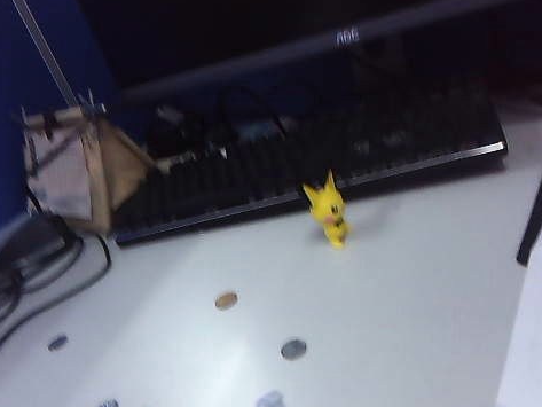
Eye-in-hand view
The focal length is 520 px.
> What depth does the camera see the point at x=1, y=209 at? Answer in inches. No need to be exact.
28 in.
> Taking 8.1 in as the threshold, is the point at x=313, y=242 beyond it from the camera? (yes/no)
Yes.
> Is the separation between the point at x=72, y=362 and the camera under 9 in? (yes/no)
No.
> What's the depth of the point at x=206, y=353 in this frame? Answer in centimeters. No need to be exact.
40 cm.
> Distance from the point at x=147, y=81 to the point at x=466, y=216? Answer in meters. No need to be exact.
0.41 m.
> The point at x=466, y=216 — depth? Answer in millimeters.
440 mm.
